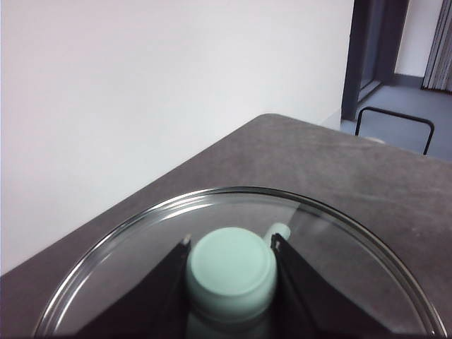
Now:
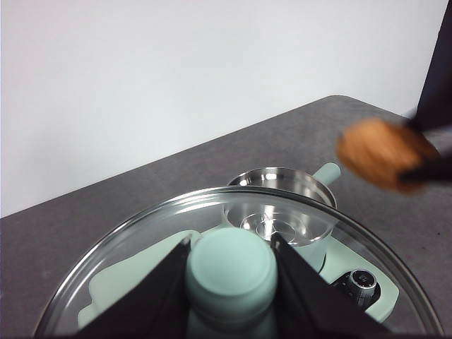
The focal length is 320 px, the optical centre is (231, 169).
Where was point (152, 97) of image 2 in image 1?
[51, 160]
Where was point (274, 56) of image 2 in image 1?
[195, 86]
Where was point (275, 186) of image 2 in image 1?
hidden
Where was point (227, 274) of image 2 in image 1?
moved
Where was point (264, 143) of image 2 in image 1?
[200, 185]
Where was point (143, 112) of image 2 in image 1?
[43, 180]
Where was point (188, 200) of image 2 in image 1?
moved
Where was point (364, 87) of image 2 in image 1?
[291, 100]
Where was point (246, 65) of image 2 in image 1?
[166, 101]
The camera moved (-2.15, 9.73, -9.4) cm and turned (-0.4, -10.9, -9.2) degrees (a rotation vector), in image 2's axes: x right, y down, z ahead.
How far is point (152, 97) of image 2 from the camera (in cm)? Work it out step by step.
Same point in image 1: (51, 160)
Lens distortion: small
With the camera's turn undone = (51, 160) rotated by (0.4, 10.9, 9.2) degrees = (127, 137)
Parallax in y = 137 - 97 = 40 px
Pixels from centre = 137 - 169 = -32 px
Depth = (focal length × move down - pixels from centre × move ahead) / parallax = (320 × 9.73 - (-32) × (-9.4)) / 40 = (3113.6 - 300.8) / 40 = 2812.8 / 40 = 70.3 cm
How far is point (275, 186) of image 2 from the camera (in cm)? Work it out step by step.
Same point in image 1: hidden, so can't triangulate
Depth ≈ 50.6 cm
